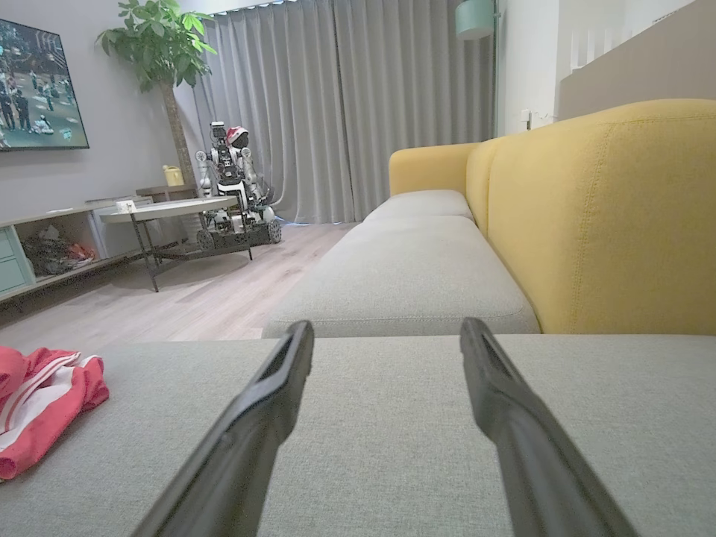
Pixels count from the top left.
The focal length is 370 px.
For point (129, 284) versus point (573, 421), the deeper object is point (129, 284).
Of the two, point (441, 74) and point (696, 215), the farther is point (441, 74).
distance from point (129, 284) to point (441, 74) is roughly 3.1 meters
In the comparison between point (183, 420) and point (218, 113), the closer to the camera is point (183, 420).
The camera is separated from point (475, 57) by 3.4 meters.
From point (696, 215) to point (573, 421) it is 0.4 meters.
